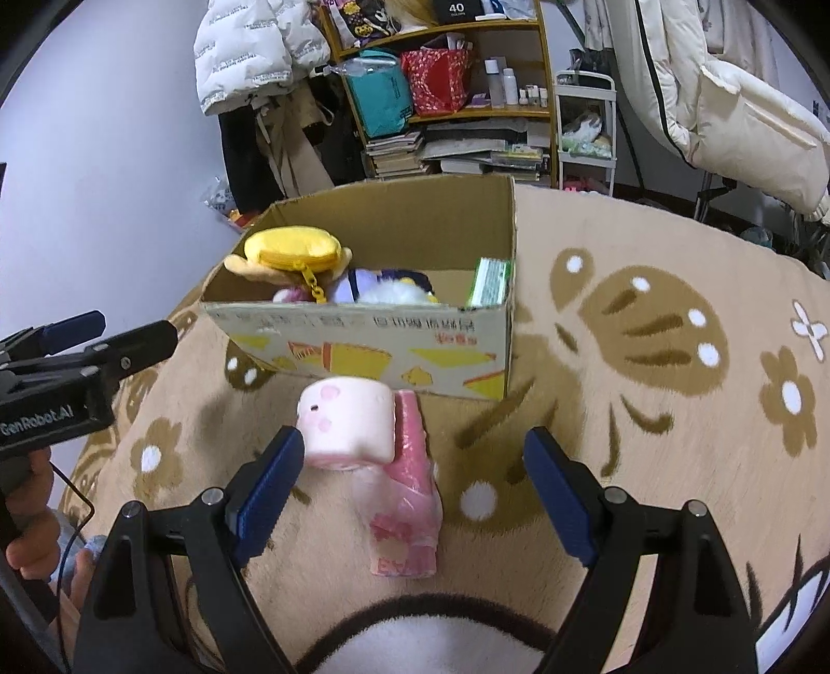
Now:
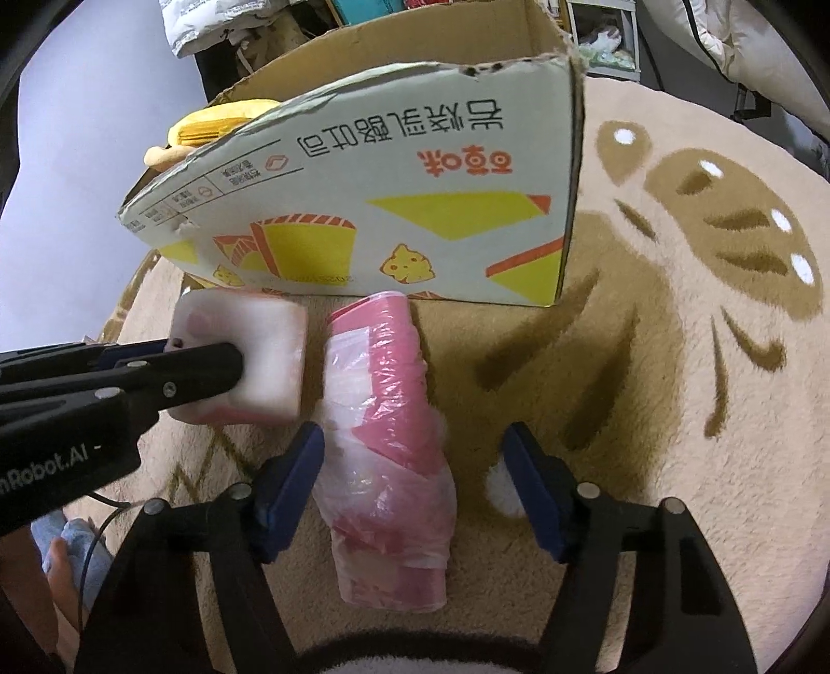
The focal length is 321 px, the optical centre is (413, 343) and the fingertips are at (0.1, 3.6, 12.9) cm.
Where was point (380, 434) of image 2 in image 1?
[399, 471]
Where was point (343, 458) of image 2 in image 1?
[376, 483]
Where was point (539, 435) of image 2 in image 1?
[492, 475]
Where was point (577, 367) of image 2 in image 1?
[515, 436]
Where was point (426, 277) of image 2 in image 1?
[427, 383]
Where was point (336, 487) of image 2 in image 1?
[372, 500]
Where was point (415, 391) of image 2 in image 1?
[420, 448]
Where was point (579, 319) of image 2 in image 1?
[519, 408]
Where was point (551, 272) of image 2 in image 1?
[499, 384]
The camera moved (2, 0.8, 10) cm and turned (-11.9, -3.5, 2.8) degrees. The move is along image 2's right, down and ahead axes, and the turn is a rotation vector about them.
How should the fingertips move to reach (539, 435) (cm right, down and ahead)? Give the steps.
Match in image 1: (492, 475)
Lens distortion: too large to triangulate
Depth ≈ 11.9 cm
Right of the camera ≈ 5.1 cm
Down from the camera ≈ 3.7 cm
Offset = (right, down, depth) - fingertips = (5.1, 3.7, 11.9) - (0.1, 3.6, 12.9) = (5.0, 0.1, -1.0) cm
Is that point where the fingertips would close? maybe
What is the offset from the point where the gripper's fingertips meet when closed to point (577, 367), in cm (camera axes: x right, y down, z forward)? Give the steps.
Match in image 1: (515, 436)
Lens distortion: too large to triangulate
Depth ≈ 12.4 cm
Right of the camera ≈ 7.0 cm
Down from the camera ≈ 1.0 cm
Offset = (right, down, depth) - fingertips = (7.0, 1.0, 12.4) - (0.1, 3.6, 12.9) = (6.9, -2.6, -0.5) cm
Is that point where the fingertips would close? no
